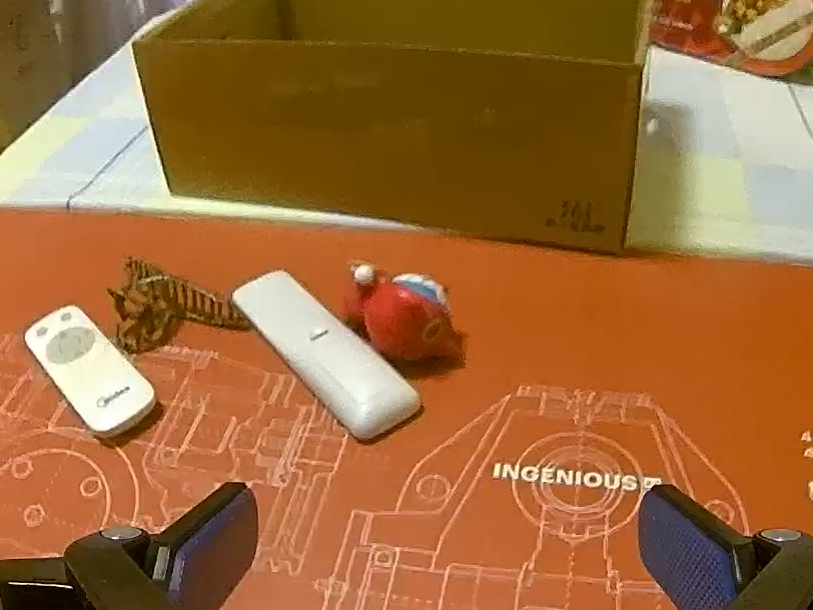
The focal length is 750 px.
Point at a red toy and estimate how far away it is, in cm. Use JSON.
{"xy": [402, 313], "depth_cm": 37.1}
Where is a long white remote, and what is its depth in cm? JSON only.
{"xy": [352, 381], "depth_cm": 36.7}
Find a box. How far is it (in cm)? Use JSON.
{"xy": [442, 91], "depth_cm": 41.5}
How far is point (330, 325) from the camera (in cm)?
40.3
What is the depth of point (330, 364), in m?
0.376
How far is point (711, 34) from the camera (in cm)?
67.5
